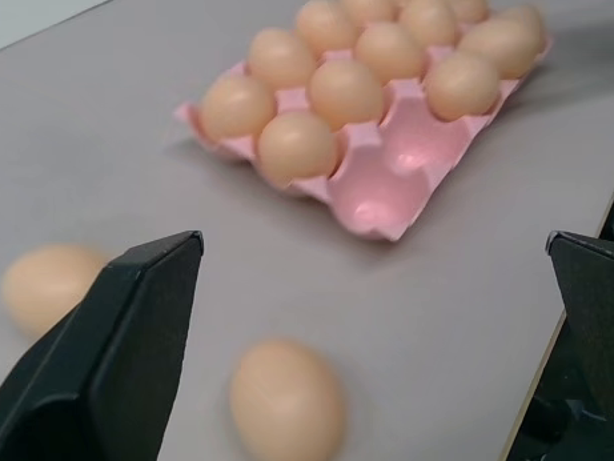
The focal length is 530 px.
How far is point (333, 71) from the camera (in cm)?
27.0
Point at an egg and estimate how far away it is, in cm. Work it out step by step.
Location: (287, 395)
Opposite edges: (237, 432), (339, 381)
Span in the image = sqrt((339 - 237)^2 + (432 - 381)^2) = 114 px
True span ≈ 3.7 cm
Depth = focal length * true span / span in the image = 530 * 3.7 / 114 = 17.2 cm
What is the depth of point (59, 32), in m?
0.344
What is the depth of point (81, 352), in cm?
6.4
